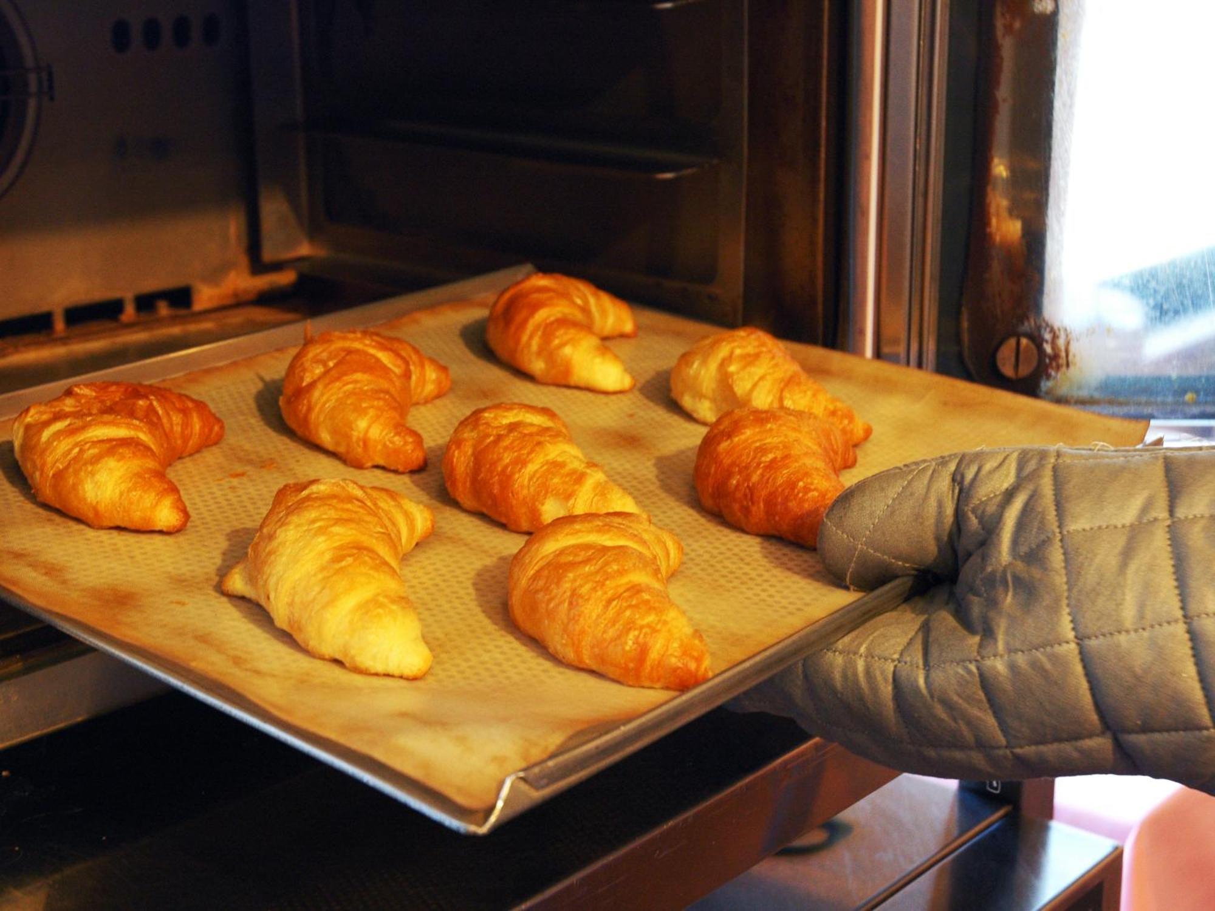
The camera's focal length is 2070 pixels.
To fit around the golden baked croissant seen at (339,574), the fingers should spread 9.2 centimeters.
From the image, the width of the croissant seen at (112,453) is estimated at 7.8 centimeters.
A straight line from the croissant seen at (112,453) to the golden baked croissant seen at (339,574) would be 18.2 centimeters long.
